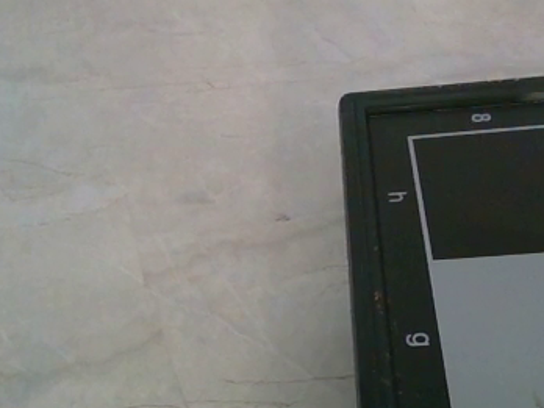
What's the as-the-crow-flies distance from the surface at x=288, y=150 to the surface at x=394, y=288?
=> roughly 0.099 m
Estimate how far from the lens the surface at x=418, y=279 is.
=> roughly 0.142 m
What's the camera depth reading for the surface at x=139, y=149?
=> roughly 0.242 m
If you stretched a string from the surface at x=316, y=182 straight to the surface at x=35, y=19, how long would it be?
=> roughly 0.186 m
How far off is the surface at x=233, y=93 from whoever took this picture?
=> roughly 0.254 m
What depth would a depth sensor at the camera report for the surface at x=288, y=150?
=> roughly 0.229 m
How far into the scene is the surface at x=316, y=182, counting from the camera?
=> roughly 0.218 m
